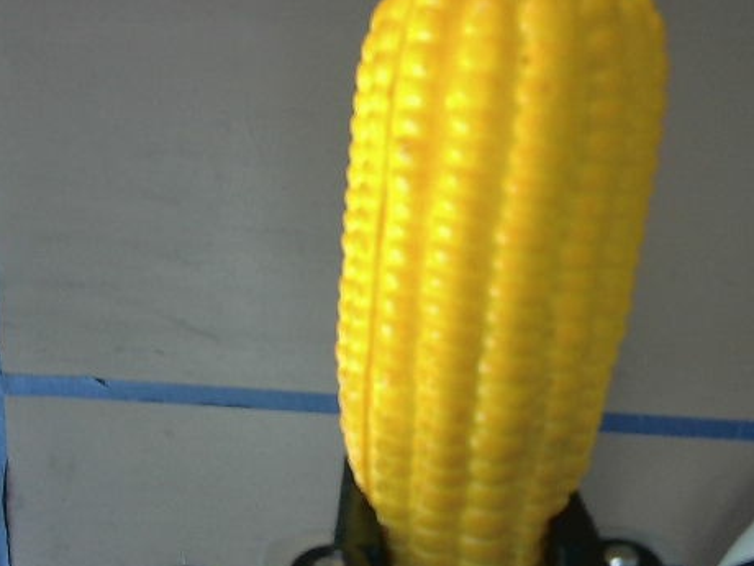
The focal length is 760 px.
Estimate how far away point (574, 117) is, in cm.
10.2
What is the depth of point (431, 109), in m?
0.10
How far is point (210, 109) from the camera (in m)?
0.32
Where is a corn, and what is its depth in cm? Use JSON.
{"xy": [508, 99], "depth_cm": 10.1}
